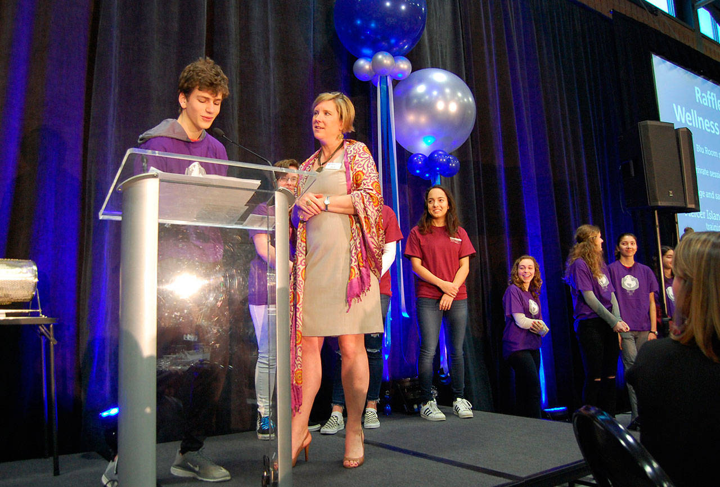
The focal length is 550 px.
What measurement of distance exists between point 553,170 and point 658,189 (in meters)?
1.25

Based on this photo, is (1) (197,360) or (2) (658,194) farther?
(2) (658,194)

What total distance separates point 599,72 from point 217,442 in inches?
239

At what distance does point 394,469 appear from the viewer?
2006 millimetres

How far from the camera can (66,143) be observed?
9.19 ft

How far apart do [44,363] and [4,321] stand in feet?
0.91

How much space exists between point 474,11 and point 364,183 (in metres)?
3.60

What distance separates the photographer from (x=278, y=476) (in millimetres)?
1422

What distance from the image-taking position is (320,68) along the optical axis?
151 inches

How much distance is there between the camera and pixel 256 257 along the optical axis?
1460 millimetres

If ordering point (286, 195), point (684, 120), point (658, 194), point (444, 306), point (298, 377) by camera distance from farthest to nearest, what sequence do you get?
point (684, 120)
point (658, 194)
point (444, 306)
point (298, 377)
point (286, 195)

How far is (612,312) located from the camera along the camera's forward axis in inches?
160

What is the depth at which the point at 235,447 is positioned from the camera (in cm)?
131

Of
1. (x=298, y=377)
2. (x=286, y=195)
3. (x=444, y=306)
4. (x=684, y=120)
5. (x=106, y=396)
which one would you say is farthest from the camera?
(x=684, y=120)

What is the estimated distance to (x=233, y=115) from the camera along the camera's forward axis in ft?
10.7

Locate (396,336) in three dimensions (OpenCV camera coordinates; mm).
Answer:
(261, 665, 3920)

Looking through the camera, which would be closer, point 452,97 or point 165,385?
point 165,385

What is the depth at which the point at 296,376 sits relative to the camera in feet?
6.18

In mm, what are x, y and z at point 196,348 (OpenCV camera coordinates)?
(-395, 253, 1316)

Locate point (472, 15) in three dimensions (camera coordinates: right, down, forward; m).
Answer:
(1.01, -2.05, 4.91)

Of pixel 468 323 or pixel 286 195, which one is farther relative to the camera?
pixel 468 323

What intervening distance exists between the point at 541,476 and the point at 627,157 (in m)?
3.41

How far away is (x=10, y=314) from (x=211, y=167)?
1.44 meters
